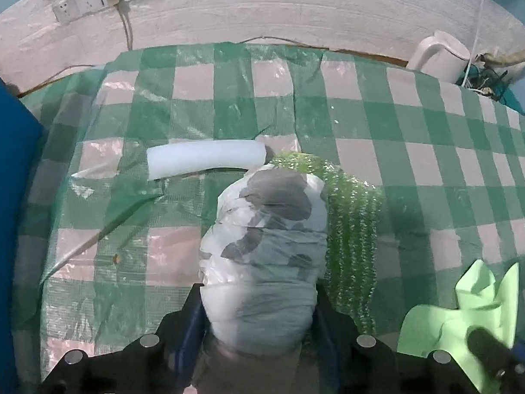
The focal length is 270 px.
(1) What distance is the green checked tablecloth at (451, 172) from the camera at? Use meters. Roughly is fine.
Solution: 0.17
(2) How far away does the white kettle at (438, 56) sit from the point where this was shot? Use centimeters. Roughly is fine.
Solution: 46
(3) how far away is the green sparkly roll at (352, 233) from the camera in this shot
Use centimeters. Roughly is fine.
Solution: 14
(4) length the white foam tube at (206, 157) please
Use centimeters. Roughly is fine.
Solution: 7
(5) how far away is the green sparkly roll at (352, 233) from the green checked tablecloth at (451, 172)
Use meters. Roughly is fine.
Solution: 0.12
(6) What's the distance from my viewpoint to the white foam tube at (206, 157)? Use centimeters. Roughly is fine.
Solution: 15
